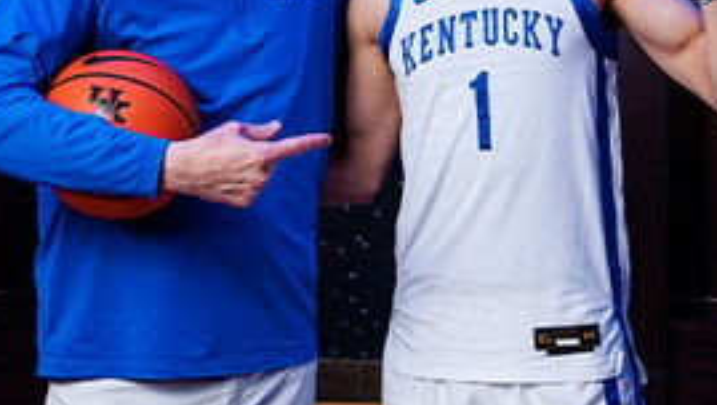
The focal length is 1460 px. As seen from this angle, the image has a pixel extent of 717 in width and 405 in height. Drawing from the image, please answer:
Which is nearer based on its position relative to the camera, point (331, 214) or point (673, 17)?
point (673, 17)

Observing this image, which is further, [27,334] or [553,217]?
[27,334]

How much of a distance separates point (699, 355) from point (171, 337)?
3.29 meters

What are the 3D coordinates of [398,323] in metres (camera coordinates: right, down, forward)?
(0.06, 0.17, 2.07)

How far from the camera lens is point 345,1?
6.91ft

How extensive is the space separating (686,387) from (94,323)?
10.9 feet

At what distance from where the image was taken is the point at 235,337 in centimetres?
184

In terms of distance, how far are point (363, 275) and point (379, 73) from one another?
3.13m

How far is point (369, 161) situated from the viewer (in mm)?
2152

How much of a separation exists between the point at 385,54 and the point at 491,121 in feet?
0.67

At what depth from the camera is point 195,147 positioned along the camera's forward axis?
1.61 m

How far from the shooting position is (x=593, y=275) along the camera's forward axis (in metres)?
2.01

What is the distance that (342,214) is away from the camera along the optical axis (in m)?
5.20

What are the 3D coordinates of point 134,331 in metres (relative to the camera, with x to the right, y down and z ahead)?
(-0.28, 0.16, 1.81)

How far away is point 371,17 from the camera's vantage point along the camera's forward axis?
209cm

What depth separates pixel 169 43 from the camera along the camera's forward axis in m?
1.82

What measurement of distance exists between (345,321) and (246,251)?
3.35 metres

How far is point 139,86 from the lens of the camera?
5.66 ft

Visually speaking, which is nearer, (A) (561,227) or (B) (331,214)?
(A) (561,227)

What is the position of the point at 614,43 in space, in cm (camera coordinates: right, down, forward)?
(36, -22, 204)

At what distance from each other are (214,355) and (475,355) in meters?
0.37
